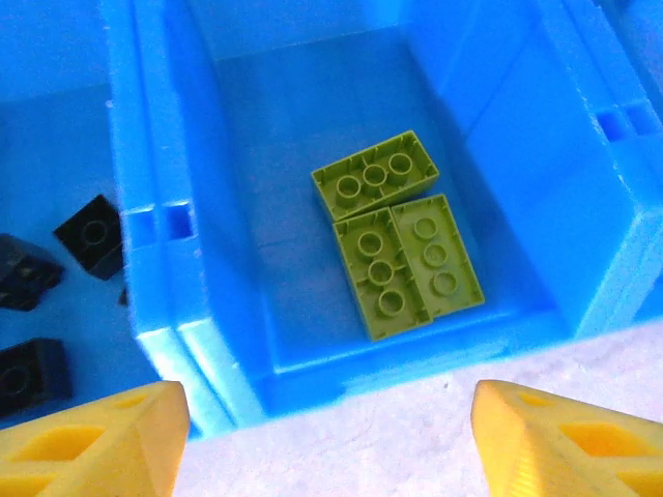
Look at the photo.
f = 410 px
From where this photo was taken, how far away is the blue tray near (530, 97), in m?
0.162 m
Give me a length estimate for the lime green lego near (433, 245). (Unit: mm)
63 mm
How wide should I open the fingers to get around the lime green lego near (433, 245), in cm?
3.1 cm
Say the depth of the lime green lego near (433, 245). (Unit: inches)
8.7 in
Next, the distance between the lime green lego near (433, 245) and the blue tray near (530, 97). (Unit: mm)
86 mm
